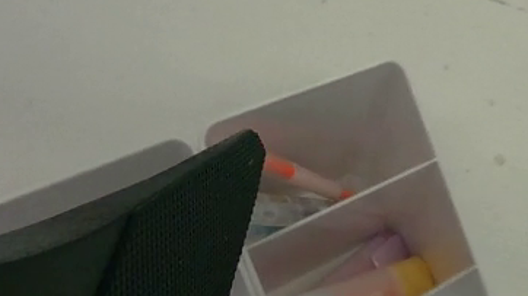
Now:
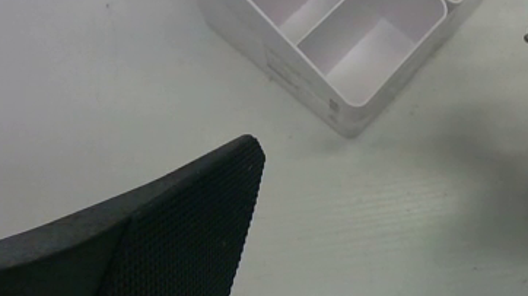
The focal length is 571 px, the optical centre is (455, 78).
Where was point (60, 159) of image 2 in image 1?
out of view
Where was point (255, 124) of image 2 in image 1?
out of view
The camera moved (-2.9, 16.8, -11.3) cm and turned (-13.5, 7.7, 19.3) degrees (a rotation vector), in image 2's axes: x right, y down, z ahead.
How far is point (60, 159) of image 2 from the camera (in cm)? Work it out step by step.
In image 1: out of view, so can't triangulate
Depth by eye ≈ 35.0 cm
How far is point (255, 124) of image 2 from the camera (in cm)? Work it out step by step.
In image 1: out of view, so can't triangulate
Depth by eye ≈ 38.5 cm
